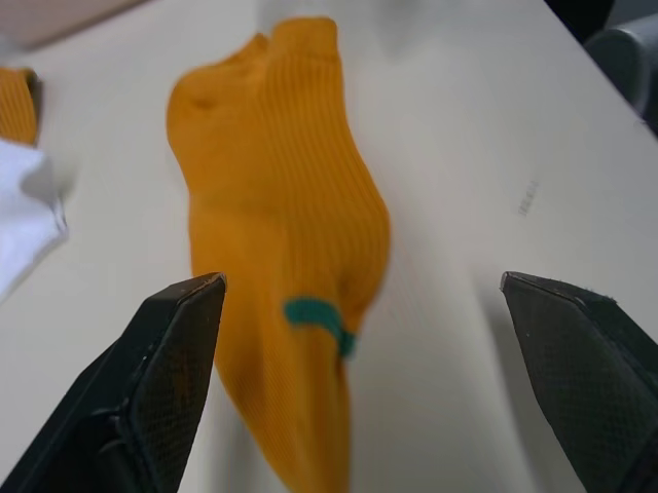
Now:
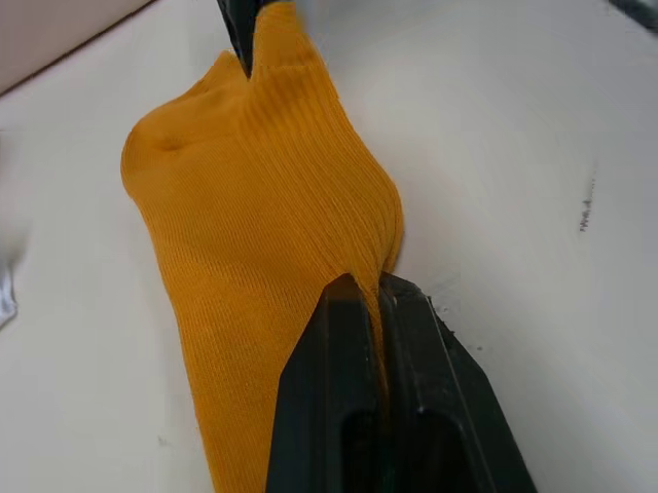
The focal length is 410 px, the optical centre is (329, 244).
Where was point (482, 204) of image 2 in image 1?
[454, 187]
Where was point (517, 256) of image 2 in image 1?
[472, 227]
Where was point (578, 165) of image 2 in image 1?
[529, 167]
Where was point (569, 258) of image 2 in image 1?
[508, 232]
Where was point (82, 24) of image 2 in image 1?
out of view
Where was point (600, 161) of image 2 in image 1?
[546, 166]
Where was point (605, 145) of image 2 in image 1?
[552, 154]
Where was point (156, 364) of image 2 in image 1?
hidden
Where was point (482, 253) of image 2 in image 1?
[448, 222]
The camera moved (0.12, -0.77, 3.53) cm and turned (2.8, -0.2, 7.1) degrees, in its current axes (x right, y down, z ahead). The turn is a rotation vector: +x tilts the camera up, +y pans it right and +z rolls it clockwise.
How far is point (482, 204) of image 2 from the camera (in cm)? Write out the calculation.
Match in image 1: (454, 187)
Lens distortion: small
With the camera's turn undone = (454, 187) rotated by (-2.8, 0.2, -7.1) degrees = (448, 192)
Parallax in x = 448 - 482 = -34 px
Pixels from centre = 448 - 329 = 119 px
Depth = (focal length * move right - pixels from centre * move ahead) / parallax = (410 * 0.12 - 119 * 3.53) / (-34) = (49.2 - 420.07) / (-34) = -370.87 / (-34) = 10.9 cm
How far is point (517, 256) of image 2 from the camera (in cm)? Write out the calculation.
Match in image 1: (472, 227)
Lens distortion: small
With the camera's turn undone = (472, 227) rotated by (-2.8, 0.2, -7.1) degrees = (471, 229)
Parallax in x = 471 - 517 = -46 px
Pixels from centre = 471 - 329 = 142 px
Depth = (focal length * move right - pixels from centre * move ahead) / parallax = (410 * 0.12 - 142 * 3.53) / (-46) = (49.2 - 501.26) / (-46) = -452.06 / (-46) = 9.8 cm
